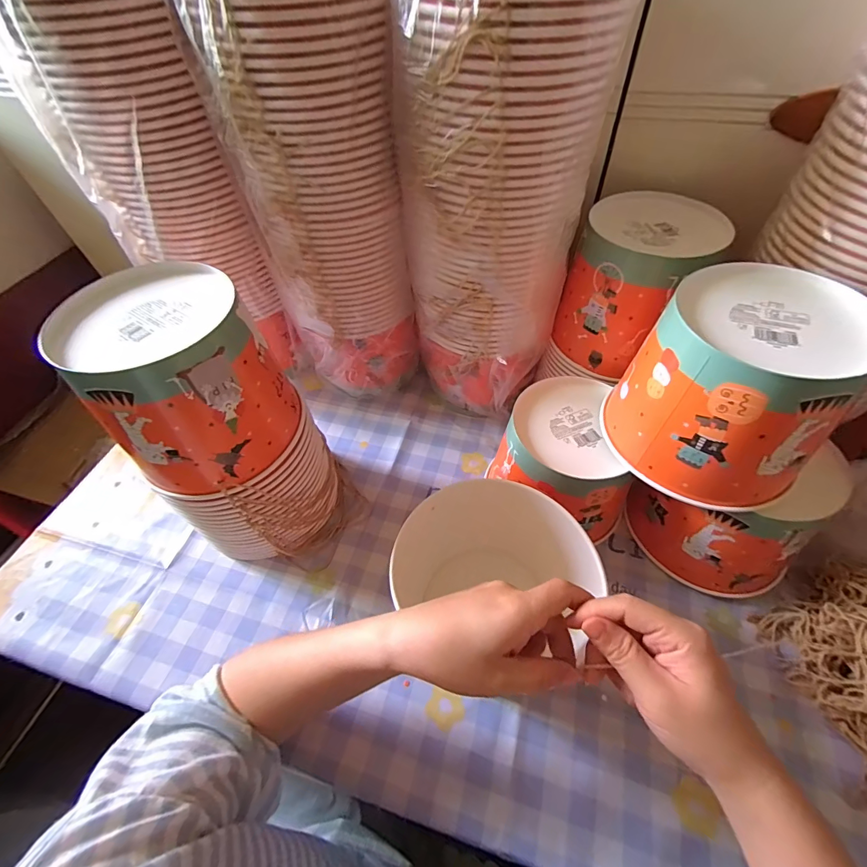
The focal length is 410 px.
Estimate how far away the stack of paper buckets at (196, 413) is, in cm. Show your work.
Endpoints: (89, 284), (324, 563)
Real span ≈ 35.4 cm
Span in pixels = √((324 - 89)² + (563 - 284)²) = 365 px
Depth = focal length × real span / span in pixels = 410 × 35.4 / 365 = 39.8 cm
